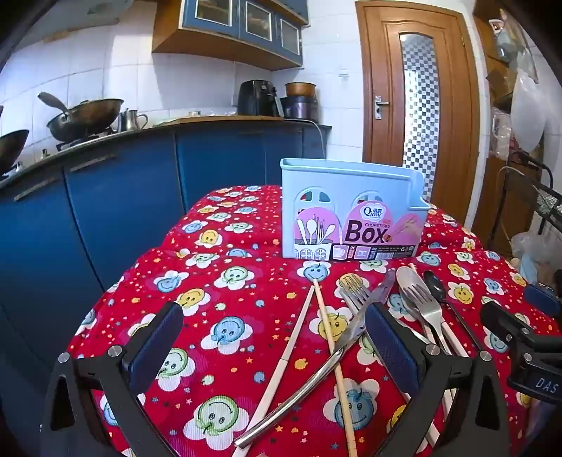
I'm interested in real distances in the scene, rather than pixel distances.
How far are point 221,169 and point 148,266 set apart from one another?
2.144 feet

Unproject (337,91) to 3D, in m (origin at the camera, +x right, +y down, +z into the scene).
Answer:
(0.459, -1.112, 1.299)

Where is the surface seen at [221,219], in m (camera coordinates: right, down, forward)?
(-0.093, -0.036, 0.357)

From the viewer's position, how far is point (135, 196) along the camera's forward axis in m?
0.552

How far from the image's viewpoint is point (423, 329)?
14.3 centimetres

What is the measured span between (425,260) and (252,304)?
22.4cm

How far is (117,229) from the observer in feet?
1.728

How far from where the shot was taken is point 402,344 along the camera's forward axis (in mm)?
66

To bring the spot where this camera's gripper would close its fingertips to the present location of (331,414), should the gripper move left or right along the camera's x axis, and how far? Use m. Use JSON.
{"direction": "right", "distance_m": 0.034}

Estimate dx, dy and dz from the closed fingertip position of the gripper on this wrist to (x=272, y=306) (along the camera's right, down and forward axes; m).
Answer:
(-0.003, 0.024, 0.059)

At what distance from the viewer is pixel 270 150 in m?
1.024

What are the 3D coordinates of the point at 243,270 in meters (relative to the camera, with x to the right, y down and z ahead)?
(-0.036, 0.033, 0.237)

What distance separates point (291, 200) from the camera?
0.227 metres

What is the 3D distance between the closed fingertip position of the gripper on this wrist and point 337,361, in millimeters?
63

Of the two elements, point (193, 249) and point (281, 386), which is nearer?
point (281, 386)

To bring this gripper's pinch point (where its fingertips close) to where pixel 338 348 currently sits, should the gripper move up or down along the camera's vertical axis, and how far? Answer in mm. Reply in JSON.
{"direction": "down", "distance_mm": 40}

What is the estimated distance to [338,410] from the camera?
10.1cm

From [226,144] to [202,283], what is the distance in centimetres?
72.5

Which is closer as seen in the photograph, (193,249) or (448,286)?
(448,286)

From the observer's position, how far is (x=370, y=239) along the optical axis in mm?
238

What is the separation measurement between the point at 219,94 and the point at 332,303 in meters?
1.492

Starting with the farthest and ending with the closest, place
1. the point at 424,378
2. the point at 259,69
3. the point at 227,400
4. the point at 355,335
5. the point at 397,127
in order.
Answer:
the point at 259,69 → the point at 397,127 → the point at 355,335 → the point at 227,400 → the point at 424,378

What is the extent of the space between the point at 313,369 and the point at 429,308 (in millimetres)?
115

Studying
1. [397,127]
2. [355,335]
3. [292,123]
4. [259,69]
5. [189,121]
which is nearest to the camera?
[355,335]

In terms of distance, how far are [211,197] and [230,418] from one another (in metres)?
0.437

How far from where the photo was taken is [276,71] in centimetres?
145.8

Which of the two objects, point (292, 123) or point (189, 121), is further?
point (292, 123)
